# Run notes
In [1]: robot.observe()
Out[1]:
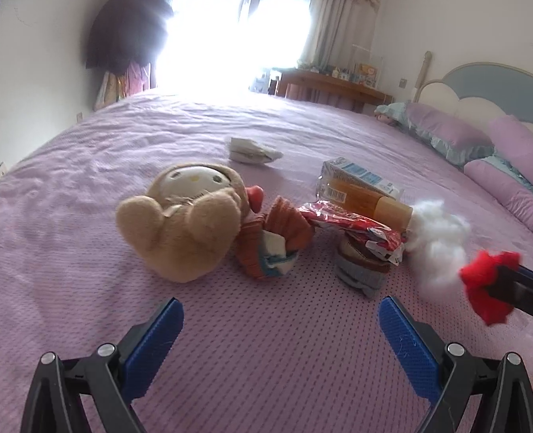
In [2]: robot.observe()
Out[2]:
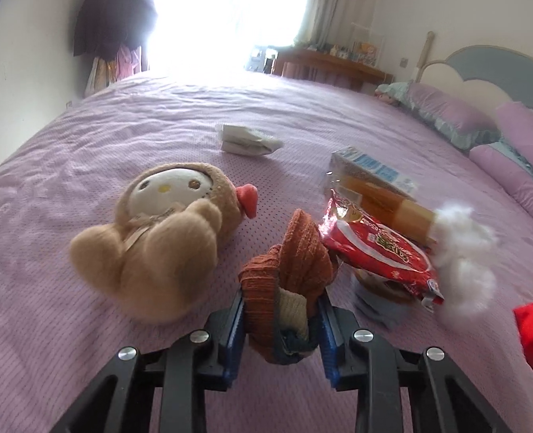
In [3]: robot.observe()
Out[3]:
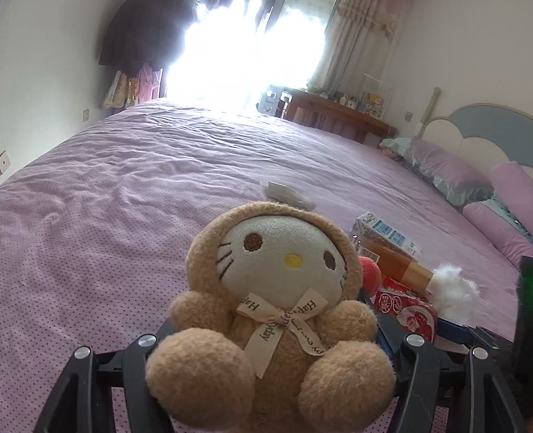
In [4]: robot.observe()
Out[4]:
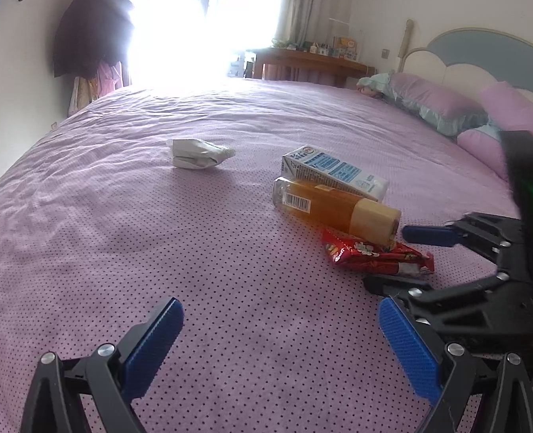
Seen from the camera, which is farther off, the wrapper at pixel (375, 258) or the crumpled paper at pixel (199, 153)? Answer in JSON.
{"value": "crumpled paper"}
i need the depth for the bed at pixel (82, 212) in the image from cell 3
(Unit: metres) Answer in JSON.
{"value_m": 0.23}
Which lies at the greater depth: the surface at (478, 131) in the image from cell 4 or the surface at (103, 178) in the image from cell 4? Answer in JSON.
{"value": "surface at (478, 131) in the image from cell 4"}
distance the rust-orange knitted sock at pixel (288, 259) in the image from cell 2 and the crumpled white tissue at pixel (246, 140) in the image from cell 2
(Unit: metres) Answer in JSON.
{"value_m": 0.21}
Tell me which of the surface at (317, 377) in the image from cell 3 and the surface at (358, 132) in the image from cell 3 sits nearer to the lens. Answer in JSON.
{"value": "surface at (317, 377) in the image from cell 3"}
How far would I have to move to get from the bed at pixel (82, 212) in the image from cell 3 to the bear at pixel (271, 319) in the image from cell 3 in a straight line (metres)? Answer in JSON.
{"value_m": 0.28}
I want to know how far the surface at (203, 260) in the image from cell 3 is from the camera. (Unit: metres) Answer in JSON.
{"value_m": 0.10}
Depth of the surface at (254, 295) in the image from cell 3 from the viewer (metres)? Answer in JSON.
{"value_m": 0.09}
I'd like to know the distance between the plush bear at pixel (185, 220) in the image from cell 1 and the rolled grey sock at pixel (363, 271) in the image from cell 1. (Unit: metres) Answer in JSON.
{"value_m": 0.14}
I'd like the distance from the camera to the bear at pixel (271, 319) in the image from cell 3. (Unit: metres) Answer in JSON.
{"value_m": 0.08}
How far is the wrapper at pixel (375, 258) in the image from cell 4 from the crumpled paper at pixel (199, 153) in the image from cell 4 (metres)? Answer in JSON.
{"value_m": 0.22}
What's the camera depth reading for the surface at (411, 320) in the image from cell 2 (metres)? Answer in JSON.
{"value_m": 0.15}
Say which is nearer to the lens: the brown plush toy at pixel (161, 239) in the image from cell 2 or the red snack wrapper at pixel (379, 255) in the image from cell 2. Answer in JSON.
{"value": "brown plush toy"}
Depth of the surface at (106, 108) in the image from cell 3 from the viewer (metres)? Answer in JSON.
{"value_m": 1.52}
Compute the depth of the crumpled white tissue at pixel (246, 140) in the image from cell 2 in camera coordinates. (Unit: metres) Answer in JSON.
{"value_m": 0.29}
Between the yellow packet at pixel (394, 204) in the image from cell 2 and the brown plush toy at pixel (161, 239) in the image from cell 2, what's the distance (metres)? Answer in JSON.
{"value_m": 0.19}
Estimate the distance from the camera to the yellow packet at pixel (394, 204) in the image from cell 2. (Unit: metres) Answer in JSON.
{"value_m": 0.20}
